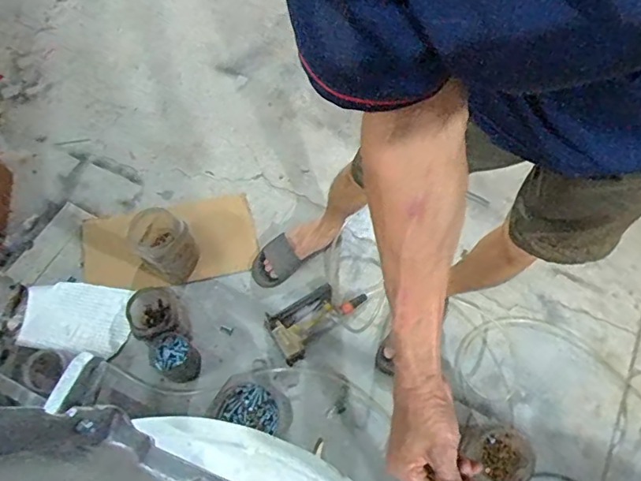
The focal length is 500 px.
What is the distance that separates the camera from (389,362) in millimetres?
1248

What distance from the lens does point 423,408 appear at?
46.1cm

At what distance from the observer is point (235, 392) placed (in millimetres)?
1167

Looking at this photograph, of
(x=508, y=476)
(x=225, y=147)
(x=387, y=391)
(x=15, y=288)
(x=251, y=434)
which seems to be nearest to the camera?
(x=251, y=434)

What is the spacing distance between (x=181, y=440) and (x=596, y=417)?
105.1 cm

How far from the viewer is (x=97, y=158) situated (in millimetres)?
1550

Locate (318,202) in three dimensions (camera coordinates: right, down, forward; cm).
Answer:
(-0.7, -11.4, 149.2)

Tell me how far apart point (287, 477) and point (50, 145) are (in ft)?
4.474

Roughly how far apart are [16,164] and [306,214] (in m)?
0.878

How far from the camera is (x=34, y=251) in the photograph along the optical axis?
4.584ft

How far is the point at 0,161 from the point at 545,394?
1.628m

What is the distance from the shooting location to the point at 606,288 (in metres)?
1.342

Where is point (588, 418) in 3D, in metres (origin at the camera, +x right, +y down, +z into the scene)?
(0.646, 0.428, 1.206)

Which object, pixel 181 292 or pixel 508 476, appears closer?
pixel 508 476

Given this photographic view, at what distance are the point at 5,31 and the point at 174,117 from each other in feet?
2.452

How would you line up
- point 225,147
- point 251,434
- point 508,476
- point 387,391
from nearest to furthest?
point 251,434
point 508,476
point 387,391
point 225,147

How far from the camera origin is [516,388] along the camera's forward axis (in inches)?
47.36

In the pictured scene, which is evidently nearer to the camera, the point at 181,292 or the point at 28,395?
the point at 28,395

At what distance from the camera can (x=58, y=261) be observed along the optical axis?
138.5 centimetres

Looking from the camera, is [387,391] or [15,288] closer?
[387,391]

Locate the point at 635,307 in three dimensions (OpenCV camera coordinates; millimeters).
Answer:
(837, 177, 1329)

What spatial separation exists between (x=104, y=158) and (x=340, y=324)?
2.952 feet

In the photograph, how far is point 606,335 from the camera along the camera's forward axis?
1290mm
